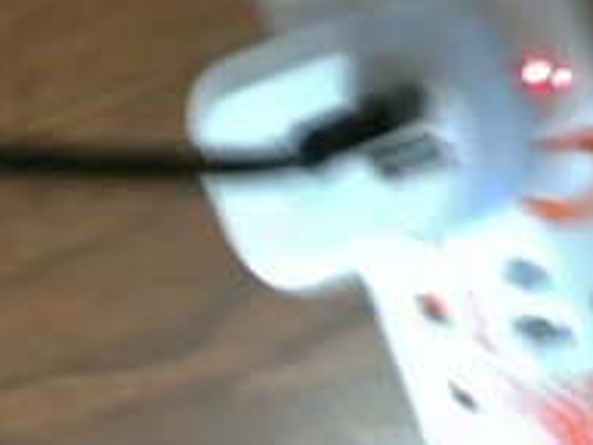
The spot at x=585, y=434 from the white adapter located at x=294, y=224, distance (centimeters)? Tell me briefly.
=> Approximately 8.3 cm.
Depth to the spot at x=131, y=344, please. Report lengths in centimeters. Answer in a sentence.
=> The camera is 29.3 cm from the spot at x=131, y=344.
What's the as-the-crow-flies distance from the small red light located at x=545, y=75 to the spot at x=155, y=57 (centimeters)? Answer in a sentence.
=> My estimate is 10.6 cm.
Under 50 cm from the camera, the spot at x=365, y=205? (Y/N)
=> Y
